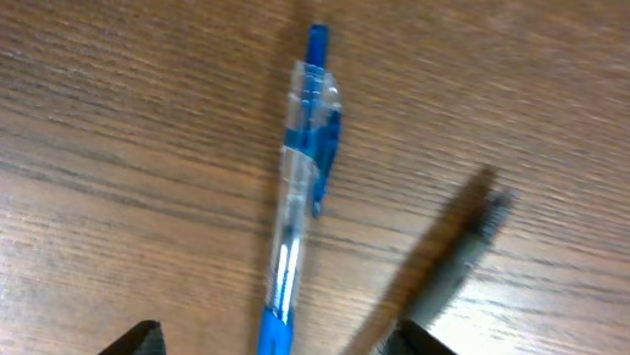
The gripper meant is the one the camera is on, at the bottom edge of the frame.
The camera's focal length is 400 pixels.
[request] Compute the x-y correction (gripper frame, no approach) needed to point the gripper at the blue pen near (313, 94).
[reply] Move the gripper 0.9 cm to the right and 5.1 cm up.
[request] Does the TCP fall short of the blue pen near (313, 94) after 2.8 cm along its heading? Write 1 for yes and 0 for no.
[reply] 1
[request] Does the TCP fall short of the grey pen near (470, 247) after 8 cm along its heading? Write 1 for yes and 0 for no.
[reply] 0
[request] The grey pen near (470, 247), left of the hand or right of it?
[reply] I'm going with right.
